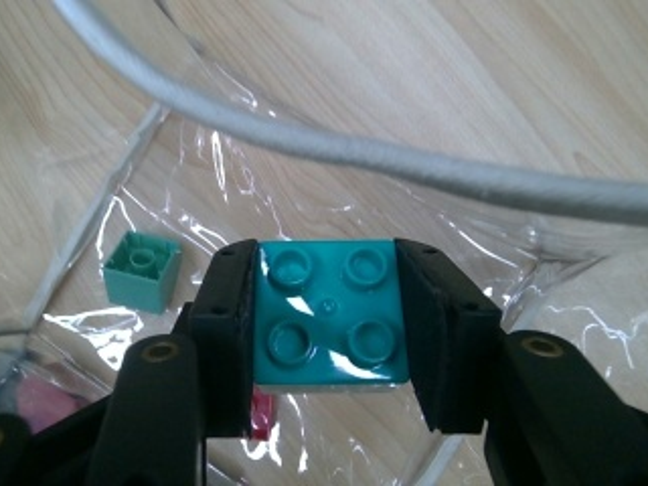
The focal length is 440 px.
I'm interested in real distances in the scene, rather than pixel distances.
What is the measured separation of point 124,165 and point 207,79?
7.1 centimetres

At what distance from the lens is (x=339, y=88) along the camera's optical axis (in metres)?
0.26

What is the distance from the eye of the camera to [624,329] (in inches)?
9.71

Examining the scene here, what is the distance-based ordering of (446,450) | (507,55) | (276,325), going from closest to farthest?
(276,325) → (446,450) → (507,55)

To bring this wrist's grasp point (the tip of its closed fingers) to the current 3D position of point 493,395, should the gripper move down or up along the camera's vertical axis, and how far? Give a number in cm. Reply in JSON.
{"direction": "down", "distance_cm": 1.7}

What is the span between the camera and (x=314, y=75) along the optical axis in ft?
0.85

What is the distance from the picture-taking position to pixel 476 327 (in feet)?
0.24

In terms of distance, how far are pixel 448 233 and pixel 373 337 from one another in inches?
6.59

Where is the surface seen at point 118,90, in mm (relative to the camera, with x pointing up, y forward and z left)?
(94, 259, 126)

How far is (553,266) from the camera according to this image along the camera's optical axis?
0.25 m

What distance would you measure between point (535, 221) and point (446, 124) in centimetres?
7.3

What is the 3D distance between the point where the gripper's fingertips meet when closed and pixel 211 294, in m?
0.04

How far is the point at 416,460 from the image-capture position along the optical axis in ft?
0.79

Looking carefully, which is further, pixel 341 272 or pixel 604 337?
pixel 604 337

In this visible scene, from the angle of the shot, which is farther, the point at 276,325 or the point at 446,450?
the point at 446,450

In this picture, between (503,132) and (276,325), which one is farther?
(503,132)

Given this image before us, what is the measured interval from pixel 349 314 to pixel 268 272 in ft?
0.07

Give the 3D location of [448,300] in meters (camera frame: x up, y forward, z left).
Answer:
(-0.010, 0.079, -0.022)

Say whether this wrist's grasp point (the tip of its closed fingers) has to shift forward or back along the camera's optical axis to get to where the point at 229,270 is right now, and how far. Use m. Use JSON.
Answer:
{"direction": "back", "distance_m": 0.022}

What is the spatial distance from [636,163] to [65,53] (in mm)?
340

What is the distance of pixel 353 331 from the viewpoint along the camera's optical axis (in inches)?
3.72

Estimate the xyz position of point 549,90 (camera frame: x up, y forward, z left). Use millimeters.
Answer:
(86, 257, -126)

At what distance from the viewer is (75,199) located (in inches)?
10.03

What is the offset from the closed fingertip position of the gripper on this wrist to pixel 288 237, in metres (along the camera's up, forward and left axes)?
(0.011, 0.139, 0.020)

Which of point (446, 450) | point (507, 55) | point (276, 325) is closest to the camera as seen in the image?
point (276, 325)

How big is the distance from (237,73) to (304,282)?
0.646ft

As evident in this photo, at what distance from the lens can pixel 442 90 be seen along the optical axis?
258 millimetres
